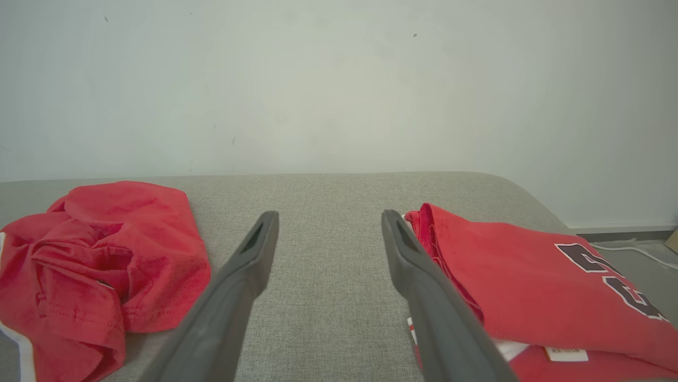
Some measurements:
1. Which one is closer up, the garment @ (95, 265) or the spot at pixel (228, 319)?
the spot at pixel (228, 319)
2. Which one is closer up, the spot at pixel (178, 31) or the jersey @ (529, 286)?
the jersey @ (529, 286)
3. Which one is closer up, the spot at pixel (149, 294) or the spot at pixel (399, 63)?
the spot at pixel (149, 294)
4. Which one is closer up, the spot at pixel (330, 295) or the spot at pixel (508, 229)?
the spot at pixel (330, 295)
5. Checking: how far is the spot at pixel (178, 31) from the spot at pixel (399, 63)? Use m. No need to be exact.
roughly 0.41 m
